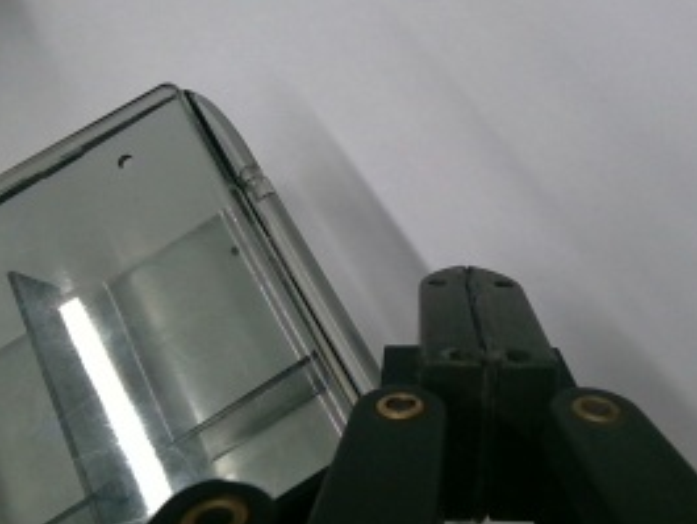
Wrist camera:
Does the box located at column 74, row 391 lie beyond 100 millimetres of the camera? yes
Note to self: check how much farther pixel column 211, row 67 is from the camera than pixel column 564, row 119. Pixel column 211, row 67 sits 35 millimetres further back.
what is distance of pixel column 448, row 130 to the camera I'd say 155 millimetres.
Tell me the distance from the viewpoint to pixel column 227, row 6. Looks like 190 millimetres.
Please report the distance between the lens and pixel column 256, row 109. It's roughly 174 millimetres from the lens.
Can you measure pixel column 211, row 67 to the box located at column 74, row 391? They're about 102 millimetres apart.
What's the camera's distance to pixel column 598, row 104? Depth: 147 millimetres.
Say the depth of pixel column 172, row 351. The camera is 154 millimetres from pixel column 172, row 351.
